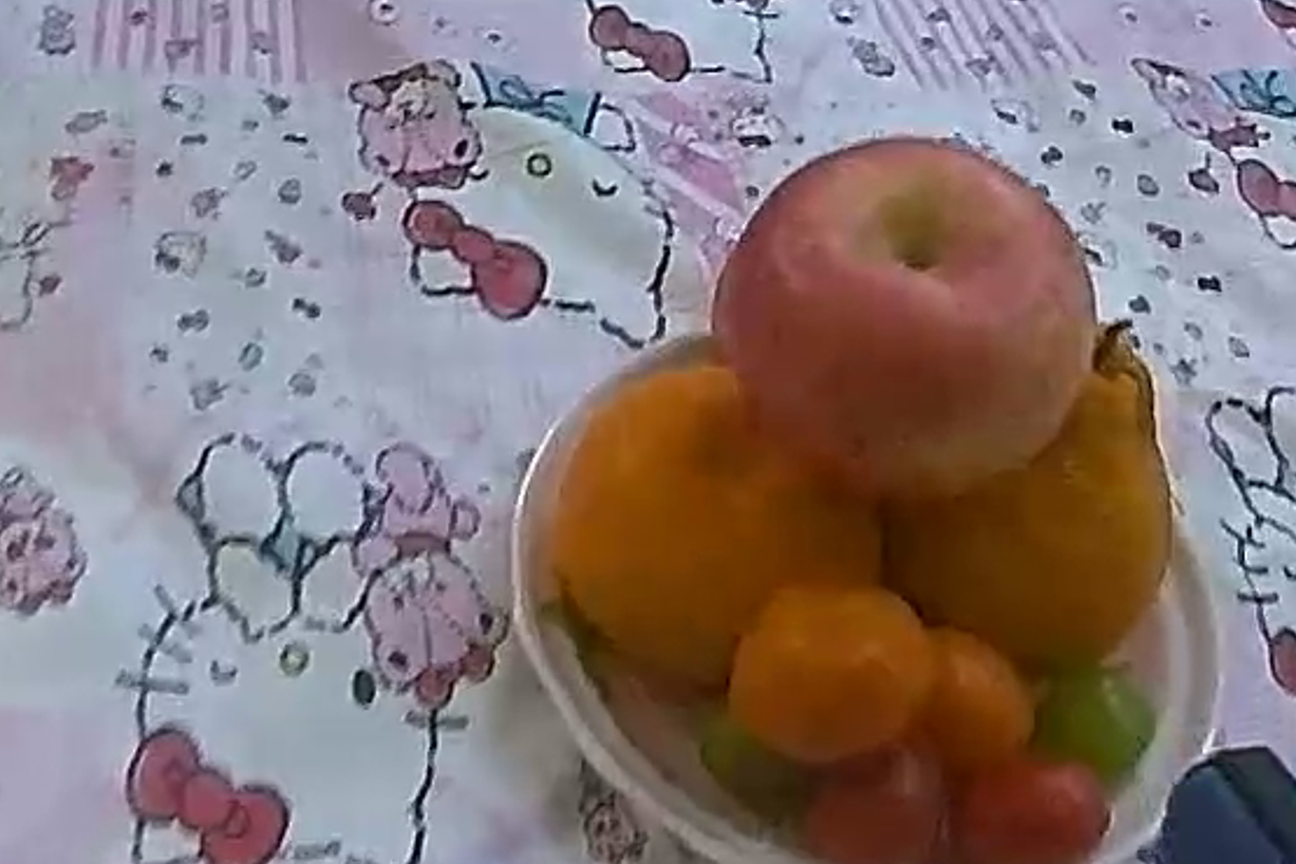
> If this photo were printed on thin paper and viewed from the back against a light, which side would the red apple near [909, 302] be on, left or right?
left
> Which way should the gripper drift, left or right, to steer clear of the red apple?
left
